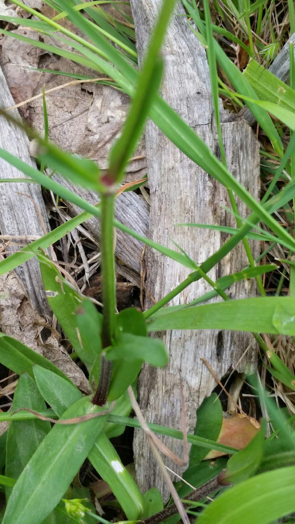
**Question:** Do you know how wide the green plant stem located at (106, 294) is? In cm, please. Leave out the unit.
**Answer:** 0.5

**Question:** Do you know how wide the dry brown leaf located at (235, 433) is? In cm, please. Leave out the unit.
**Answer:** 2.5

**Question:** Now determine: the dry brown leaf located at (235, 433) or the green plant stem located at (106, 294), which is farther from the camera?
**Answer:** dry brown leaf

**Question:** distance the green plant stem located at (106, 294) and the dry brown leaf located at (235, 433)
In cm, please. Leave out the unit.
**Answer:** 18.8

